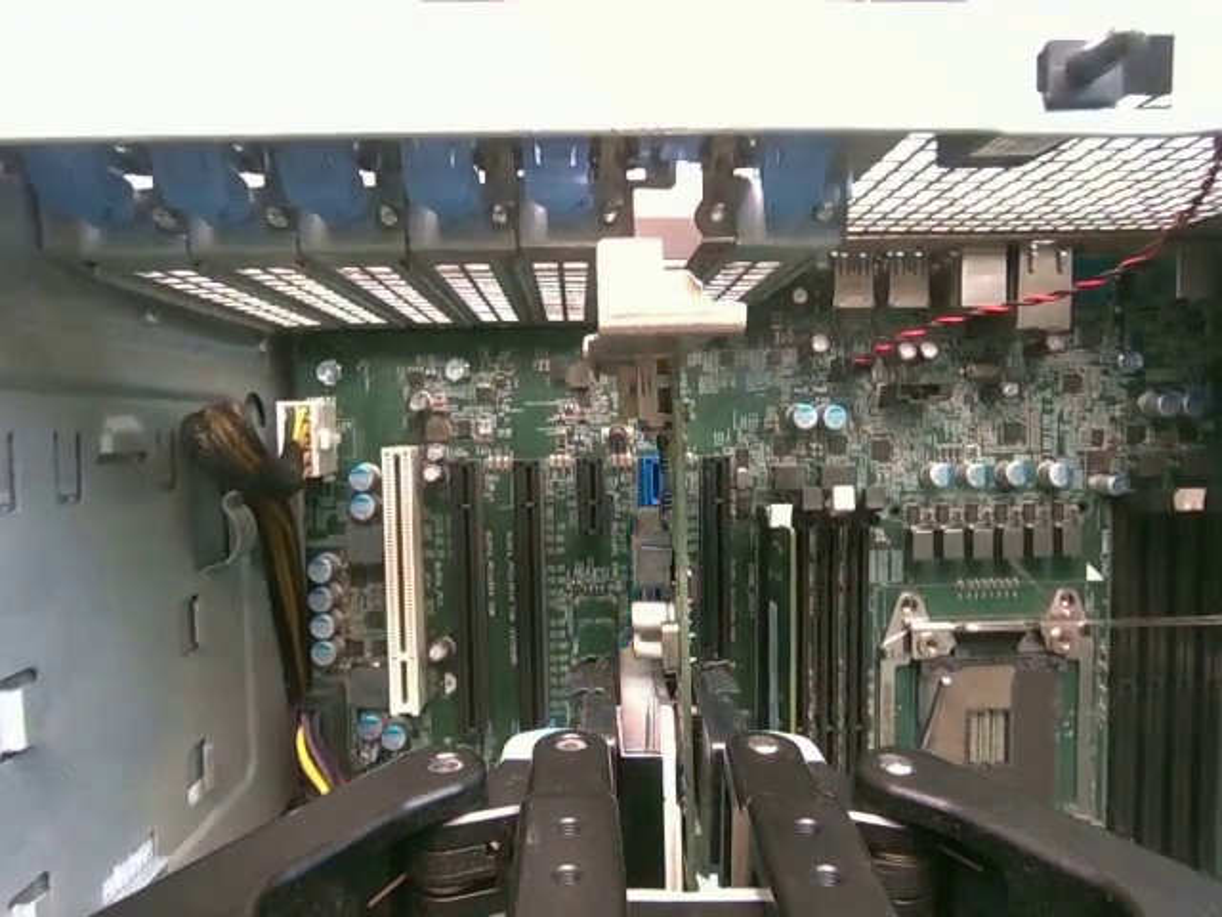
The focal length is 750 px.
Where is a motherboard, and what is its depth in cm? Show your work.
Pixel: (892, 501)
Edges: (309, 564), (1113, 542)
Size in the image = √((1113 - 309)² + (564 - 542)²) = 804 px
True size ≈ 27.2 cm
Distance = focal length × true size / size in the image = 750 × 27.2 / 804 = 25.4 cm
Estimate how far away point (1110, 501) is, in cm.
25.8
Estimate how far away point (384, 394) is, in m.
0.25
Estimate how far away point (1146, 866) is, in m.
0.08
